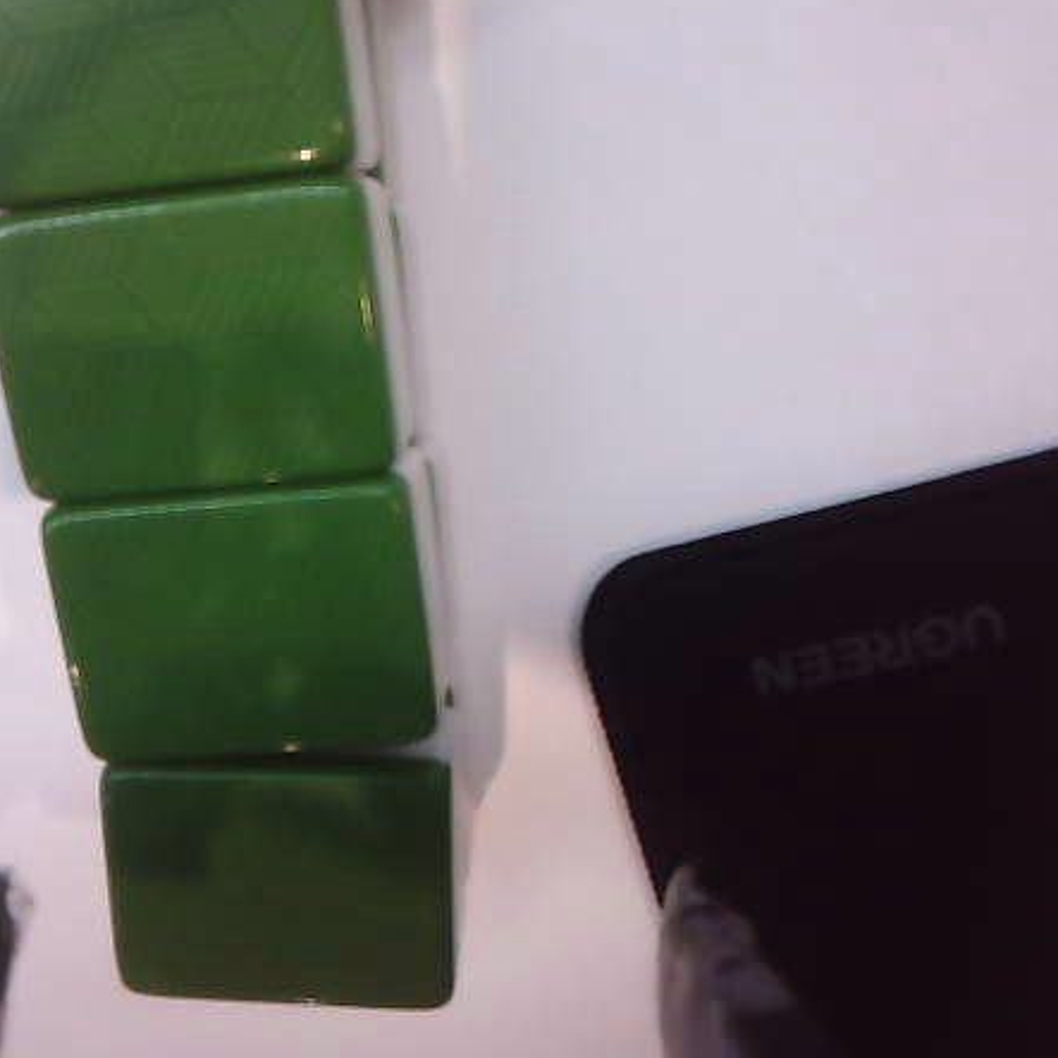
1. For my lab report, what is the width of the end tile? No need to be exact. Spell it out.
Four centimetres.
